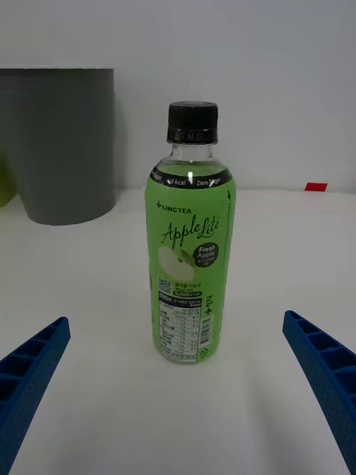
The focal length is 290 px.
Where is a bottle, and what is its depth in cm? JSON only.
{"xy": [189, 245], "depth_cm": 18.5}
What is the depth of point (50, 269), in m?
0.368
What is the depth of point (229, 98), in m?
0.529
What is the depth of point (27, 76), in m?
0.346
